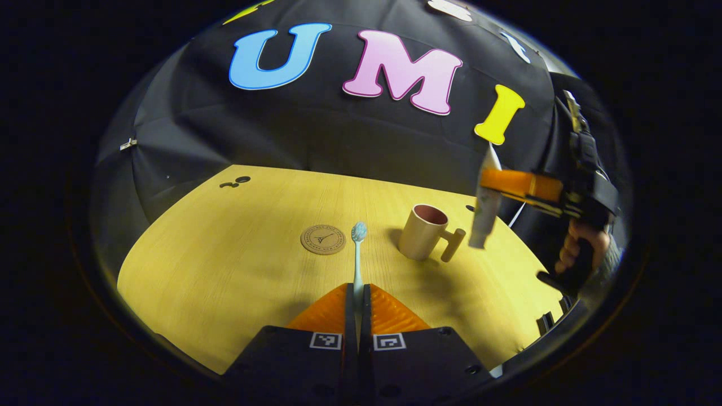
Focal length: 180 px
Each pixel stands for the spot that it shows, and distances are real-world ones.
Please give distance of the point at <242, 145> from the point at <303, 164>.
about 10.1 inches
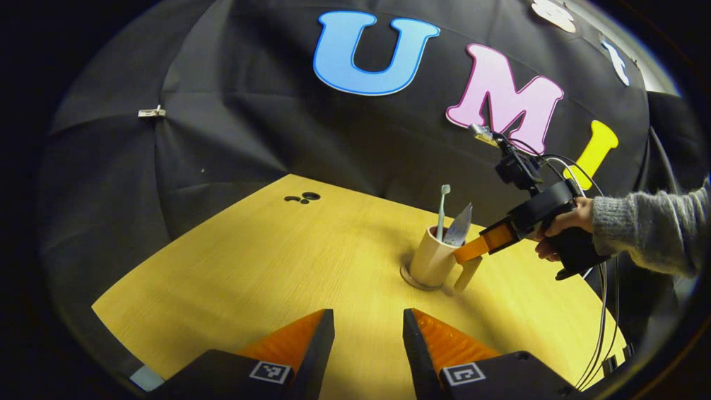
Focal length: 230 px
Please give distance of the point at <524, 112> from the point at <499, 257>.
about 19.7 inches
